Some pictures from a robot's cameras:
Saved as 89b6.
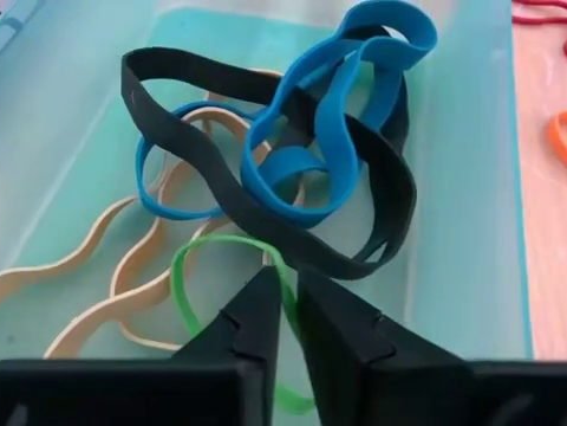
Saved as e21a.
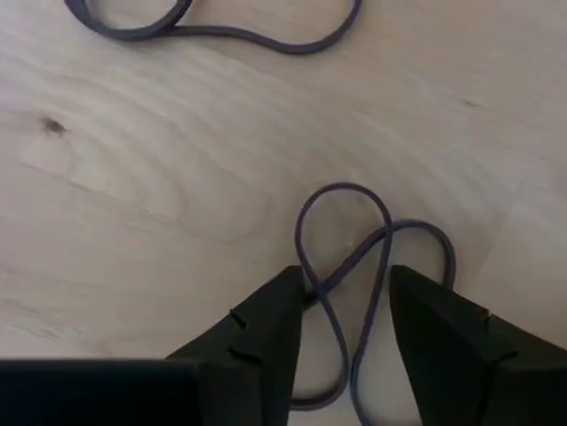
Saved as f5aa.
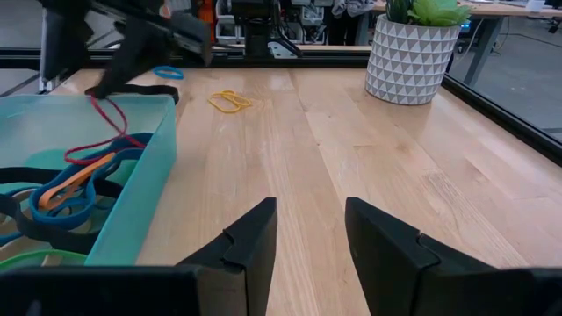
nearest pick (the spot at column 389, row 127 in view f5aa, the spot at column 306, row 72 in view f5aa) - the spot at column 389, row 127 in view f5aa
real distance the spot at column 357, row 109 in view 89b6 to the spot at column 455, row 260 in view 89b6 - 8.7 cm
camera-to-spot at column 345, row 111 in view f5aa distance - 46.3 cm
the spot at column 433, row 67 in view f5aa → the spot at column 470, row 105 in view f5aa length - 11.7 cm
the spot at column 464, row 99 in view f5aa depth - 51.2 cm
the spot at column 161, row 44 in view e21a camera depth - 9.1 cm
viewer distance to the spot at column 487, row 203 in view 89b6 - 18.6 cm
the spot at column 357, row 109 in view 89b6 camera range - 20.1 cm
